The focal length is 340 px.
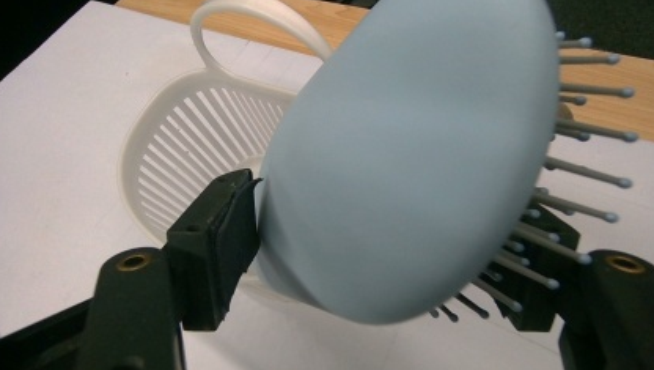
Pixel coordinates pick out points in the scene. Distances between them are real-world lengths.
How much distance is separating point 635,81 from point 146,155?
35.4 centimetres

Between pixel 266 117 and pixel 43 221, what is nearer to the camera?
pixel 266 117

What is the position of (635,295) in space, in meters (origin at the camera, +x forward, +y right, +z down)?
(0.057, 0.052, 0.018)

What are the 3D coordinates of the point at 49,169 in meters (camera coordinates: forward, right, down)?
(0.314, -0.256, -0.015)

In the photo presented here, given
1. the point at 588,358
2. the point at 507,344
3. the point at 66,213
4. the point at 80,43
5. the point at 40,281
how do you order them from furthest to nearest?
the point at 80,43 > the point at 66,213 > the point at 40,281 > the point at 507,344 > the point at 588,358

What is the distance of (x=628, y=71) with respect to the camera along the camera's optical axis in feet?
0.881

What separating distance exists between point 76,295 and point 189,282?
24.0 cm

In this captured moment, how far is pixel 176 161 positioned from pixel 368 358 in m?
0.161

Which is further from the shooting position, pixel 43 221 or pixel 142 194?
pixel 43 221

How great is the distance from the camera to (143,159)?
18.7 cm

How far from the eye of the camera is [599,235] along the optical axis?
0.199m

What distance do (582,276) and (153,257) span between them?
0.086 meters

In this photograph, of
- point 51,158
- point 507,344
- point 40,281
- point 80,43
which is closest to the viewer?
point 507,344

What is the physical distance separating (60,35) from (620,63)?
59.4 centimetres

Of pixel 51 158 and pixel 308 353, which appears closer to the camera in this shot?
pixel 308 353

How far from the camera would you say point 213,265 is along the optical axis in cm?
7.2

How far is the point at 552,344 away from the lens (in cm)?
17.8

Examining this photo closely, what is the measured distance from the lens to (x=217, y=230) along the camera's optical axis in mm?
74

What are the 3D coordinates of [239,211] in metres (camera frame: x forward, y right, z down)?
(0.087, -0.022, 0.007)

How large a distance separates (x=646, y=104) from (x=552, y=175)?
111 mm

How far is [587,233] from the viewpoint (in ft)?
0.658

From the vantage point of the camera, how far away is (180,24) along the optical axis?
0.385 m

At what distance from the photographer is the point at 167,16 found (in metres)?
0.432
